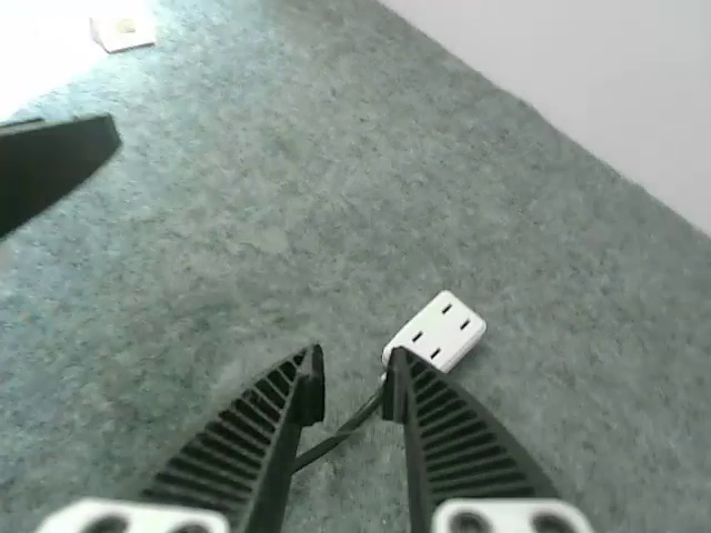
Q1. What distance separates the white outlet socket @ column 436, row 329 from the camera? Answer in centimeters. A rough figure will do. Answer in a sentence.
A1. The estimated depth of the white outlet socket @ column 436, row 329 from the camera is 26 cm.

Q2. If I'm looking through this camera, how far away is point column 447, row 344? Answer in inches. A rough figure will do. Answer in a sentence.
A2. From the viewpoint of this photo, point column 447, row 344 is 10 in away.

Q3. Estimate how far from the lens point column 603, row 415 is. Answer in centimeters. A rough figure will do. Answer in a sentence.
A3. The z-distance from the camera to point column 603, row 415 is 27 cm.

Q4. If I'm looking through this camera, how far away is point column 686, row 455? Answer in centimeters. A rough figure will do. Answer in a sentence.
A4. The depth of point column 686, row 455 is 26 cm.

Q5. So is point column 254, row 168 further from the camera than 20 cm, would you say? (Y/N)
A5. Y

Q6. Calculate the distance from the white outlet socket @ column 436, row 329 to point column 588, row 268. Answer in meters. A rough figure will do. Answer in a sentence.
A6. The straight-line distance between the white outlet socket @ column 436, row 329 and point column 588, row 268 is 0.13 m.

